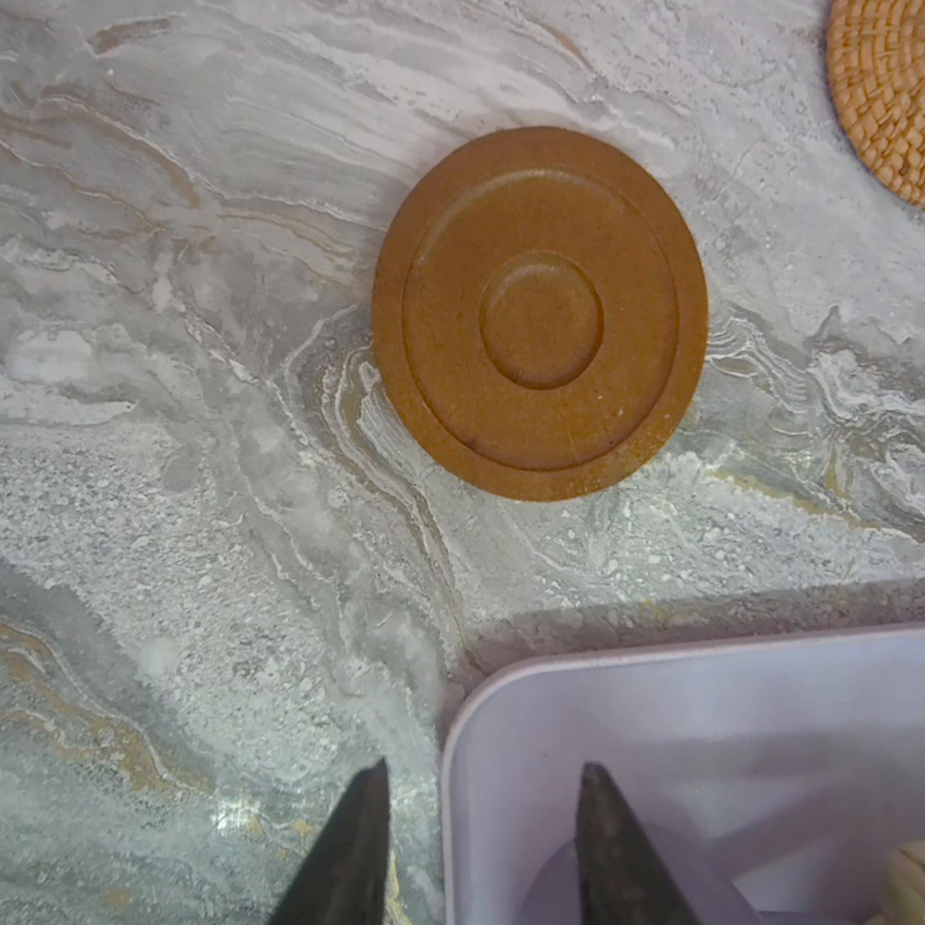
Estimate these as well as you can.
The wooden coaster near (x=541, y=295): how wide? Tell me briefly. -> The real width of the wooden coaster near (x=541, y=295) is roughly 4.2 inches.
